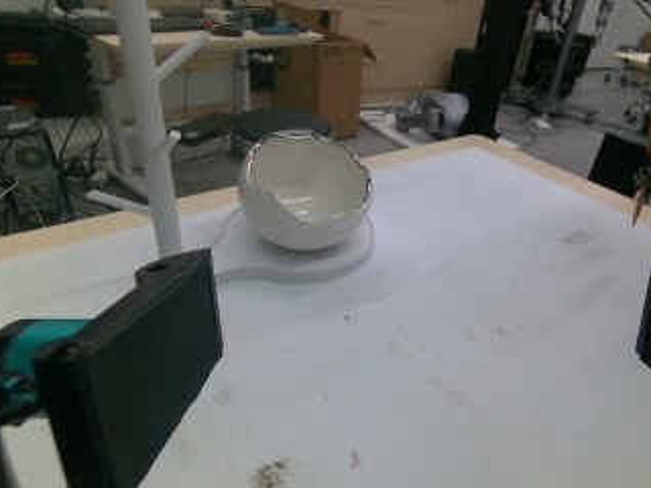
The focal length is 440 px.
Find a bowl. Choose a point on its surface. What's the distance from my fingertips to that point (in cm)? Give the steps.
Where the fingertips would meet: pixel (422, 273), depth ~ 11.4 cm
Bowl: pixel (304, 188), depth ~ 50.0 cm
Forward = object depth - fingertip depth = 50.0 - 11.4 = 38.6 cm
Right of the fingertips ~ -10.1 cm
Down from the fingertips ~ -7.1 cm
Total distance = sqrt(forward**2 + right**2 + down**2) = sqrt(38.6**2 + (-10.1)**2 + (-7.1)**2) = 40.5 cm
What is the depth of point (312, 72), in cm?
233.3
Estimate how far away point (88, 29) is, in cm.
133.3
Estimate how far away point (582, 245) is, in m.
0.582
